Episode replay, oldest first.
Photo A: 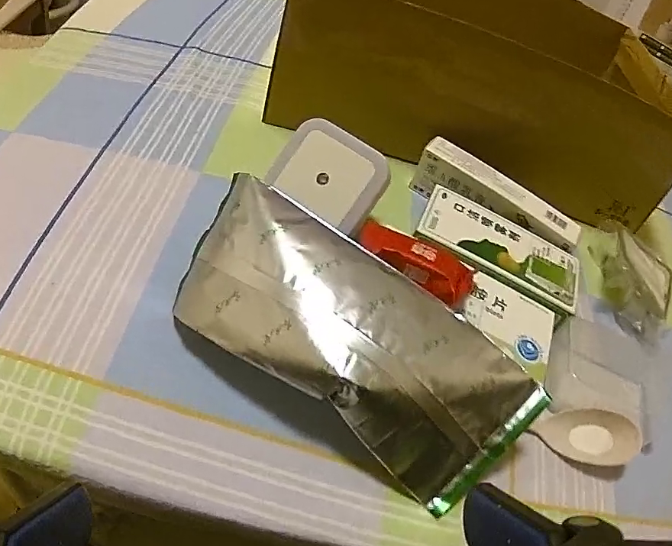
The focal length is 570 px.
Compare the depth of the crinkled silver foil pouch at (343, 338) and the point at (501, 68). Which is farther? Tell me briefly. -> My answer is the point at (501, 68).
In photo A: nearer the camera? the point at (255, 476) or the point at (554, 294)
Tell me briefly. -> It's the point at (255, 476).
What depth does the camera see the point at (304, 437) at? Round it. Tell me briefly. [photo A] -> 29 centimeters from the camera.
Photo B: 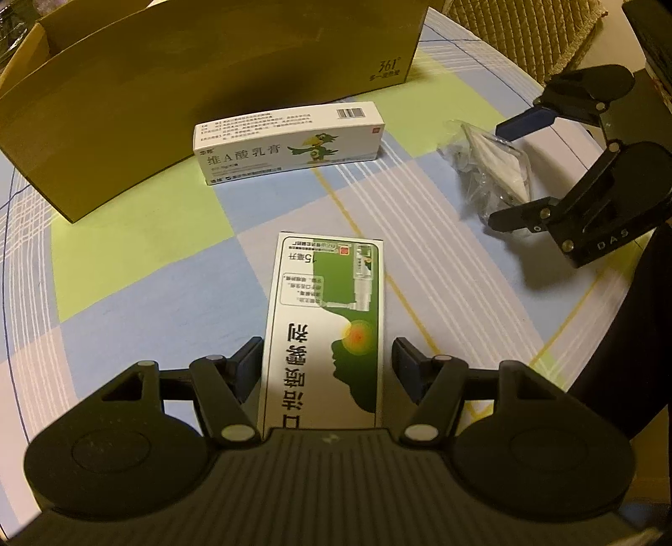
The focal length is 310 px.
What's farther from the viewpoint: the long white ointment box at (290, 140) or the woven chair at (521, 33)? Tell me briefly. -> The woven chair.
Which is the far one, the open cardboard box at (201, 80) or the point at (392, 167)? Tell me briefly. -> The point at (392, 167) is farther.
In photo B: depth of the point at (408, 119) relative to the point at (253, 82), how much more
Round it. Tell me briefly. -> 7 centimeters farther.
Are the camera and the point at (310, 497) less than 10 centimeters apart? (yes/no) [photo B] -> yes
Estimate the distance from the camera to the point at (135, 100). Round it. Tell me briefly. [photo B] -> The camera is 15 centimeters from the point at (135, 100).
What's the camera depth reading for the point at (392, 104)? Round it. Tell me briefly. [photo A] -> Close to 43 centimeters.
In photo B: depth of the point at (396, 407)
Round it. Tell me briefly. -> Looks like 17 centimeters.
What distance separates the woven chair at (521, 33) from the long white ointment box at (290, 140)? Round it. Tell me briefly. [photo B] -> Somewhere around 92 centimeters.
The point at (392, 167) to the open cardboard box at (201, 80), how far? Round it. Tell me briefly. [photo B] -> It's about 16 centimeters.
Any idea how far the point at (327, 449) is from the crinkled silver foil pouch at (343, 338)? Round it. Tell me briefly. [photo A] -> Straight line: 6 centimeters.
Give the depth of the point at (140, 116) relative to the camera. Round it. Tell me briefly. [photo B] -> That's 17 centimeters.
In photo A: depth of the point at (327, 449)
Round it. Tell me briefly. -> 28 centimeters or so.
